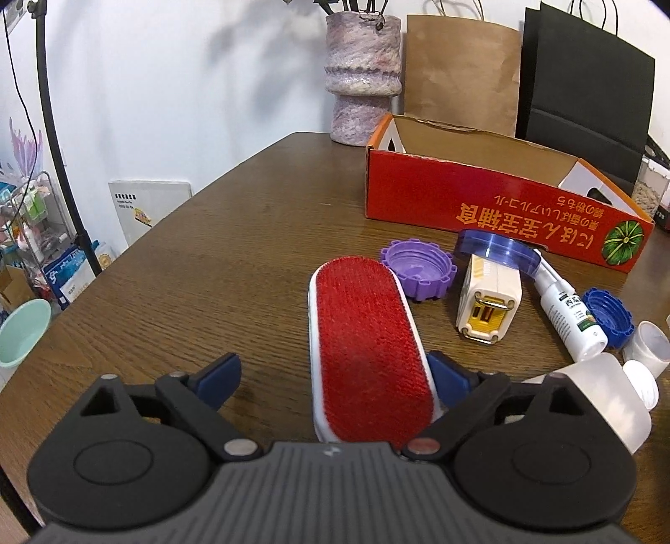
Euclidean distance the wooden table located at (235, 251) to the spot at pixel (472, 163): 37.8 centimetres
the wooden table located at (235, 251) vs the red lint brush located at (369, 347) nearer: The red lint brush
the spot at pixel (197, 409) z-depth: 7.2 centimetres
the spot at pixel (282, 255) distance from lens: 24.7 centimetres
camera depth of the spot at pixel (244, 49): 52.3 centimetres
